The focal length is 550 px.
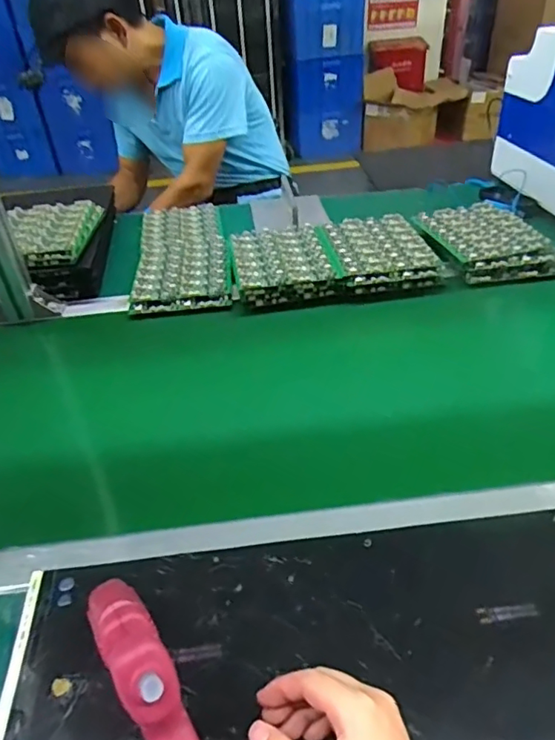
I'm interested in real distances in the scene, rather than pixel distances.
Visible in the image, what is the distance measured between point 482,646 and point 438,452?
2.443 feet

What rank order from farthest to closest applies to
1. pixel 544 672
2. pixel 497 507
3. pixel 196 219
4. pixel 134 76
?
pixel 134 76, pixel 196 219, pixel 497 507, pixel 544 672

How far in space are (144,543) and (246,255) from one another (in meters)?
0.489

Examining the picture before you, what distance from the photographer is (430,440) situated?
1.143m

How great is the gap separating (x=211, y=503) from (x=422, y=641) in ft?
1.986

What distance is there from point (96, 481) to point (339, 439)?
0.469 meters

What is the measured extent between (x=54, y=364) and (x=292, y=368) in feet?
1.362

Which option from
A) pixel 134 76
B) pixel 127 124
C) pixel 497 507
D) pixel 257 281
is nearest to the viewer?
pixel 497 507

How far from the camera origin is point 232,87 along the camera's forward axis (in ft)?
3.875

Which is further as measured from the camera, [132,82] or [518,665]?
[132,82]

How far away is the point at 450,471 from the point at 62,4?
1249 mm

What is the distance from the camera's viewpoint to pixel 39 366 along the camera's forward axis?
845mm

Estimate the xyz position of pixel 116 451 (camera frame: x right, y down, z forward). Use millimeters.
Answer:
(-277, 139, 940)

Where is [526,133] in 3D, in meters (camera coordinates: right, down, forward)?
(0.455, -0.432, 1.003)

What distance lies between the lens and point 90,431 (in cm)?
91.9

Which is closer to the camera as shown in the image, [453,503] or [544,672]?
[544,672]

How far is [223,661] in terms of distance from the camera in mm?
421

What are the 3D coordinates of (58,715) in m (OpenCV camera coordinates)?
(-0.159, 0.251, 0.397)

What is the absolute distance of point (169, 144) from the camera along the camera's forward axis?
1320 mm

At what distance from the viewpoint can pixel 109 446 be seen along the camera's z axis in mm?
935

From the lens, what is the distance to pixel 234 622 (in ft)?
1.457

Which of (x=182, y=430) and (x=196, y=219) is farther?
(x=196, y=219)

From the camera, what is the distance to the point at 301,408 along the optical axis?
41.57 inches
